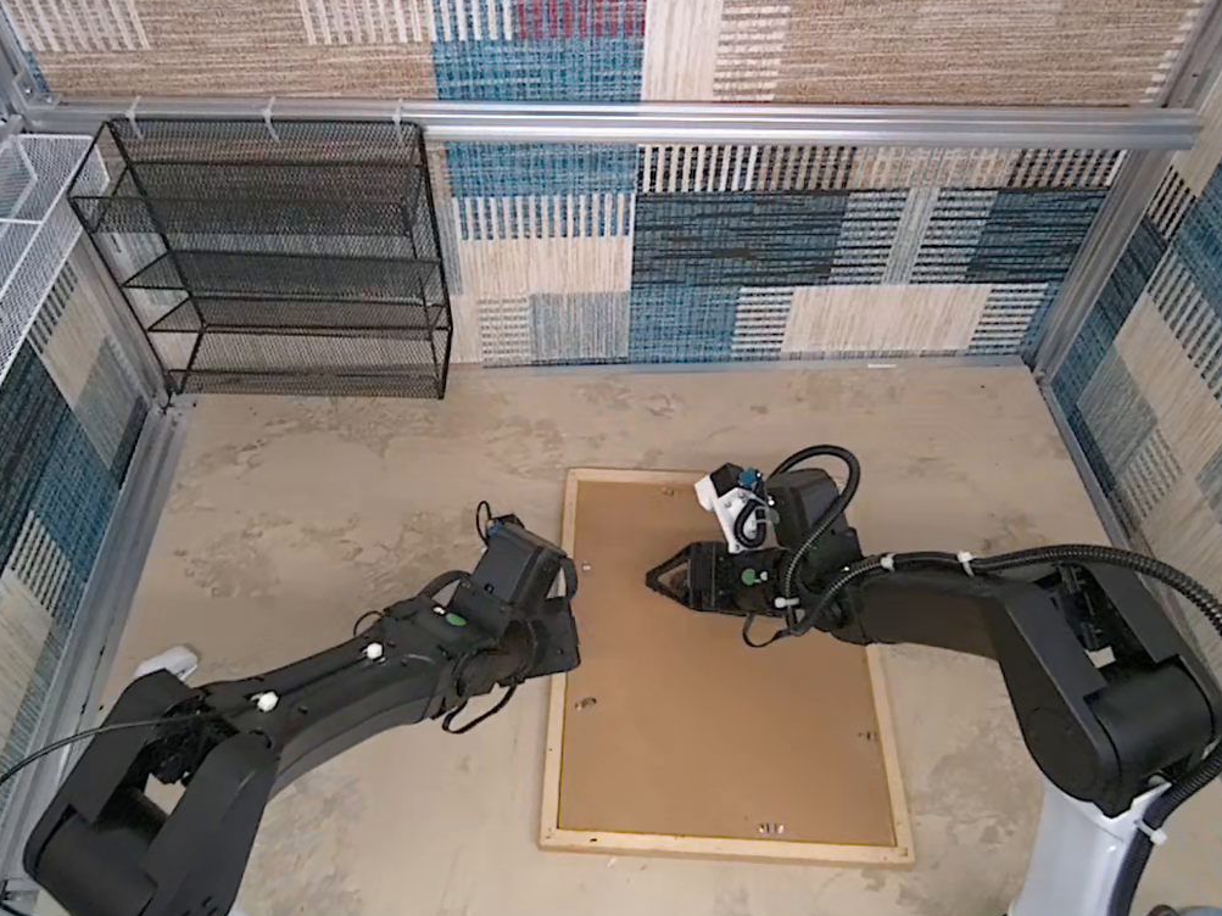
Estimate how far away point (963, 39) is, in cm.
93.5
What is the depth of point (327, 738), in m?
0.544
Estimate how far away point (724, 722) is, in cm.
90.3
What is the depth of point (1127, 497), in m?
1.107
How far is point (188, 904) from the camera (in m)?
0.453
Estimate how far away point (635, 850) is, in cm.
84.1
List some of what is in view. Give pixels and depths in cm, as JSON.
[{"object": "black wire mesh shelf", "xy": [254, 257], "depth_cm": 112.5}]
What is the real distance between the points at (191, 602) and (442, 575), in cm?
43.9
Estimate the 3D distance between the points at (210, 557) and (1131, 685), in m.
0.900
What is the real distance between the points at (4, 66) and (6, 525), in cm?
45.3
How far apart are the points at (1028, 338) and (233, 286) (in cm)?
105.2
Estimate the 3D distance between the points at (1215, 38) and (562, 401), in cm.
78.5
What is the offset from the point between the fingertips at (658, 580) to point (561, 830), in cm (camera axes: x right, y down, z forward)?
-10.1, 21.0, -13.2
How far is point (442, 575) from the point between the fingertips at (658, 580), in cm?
31.3
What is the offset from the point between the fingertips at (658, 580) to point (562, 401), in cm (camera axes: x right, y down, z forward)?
-10.3, -20.3, 23.7
